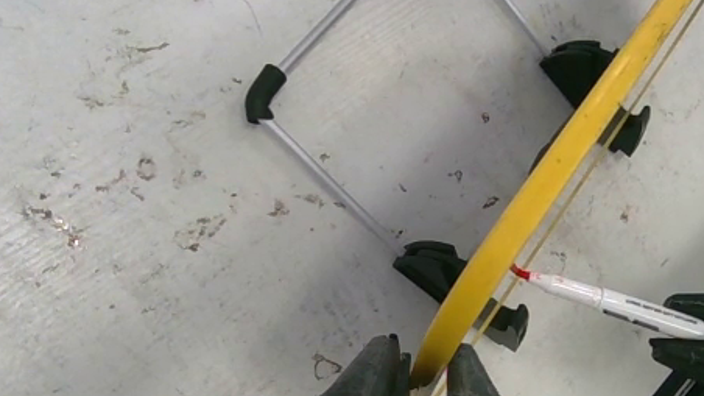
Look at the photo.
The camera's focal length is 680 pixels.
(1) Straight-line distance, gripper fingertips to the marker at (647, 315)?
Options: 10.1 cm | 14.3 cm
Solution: 14.3 cm
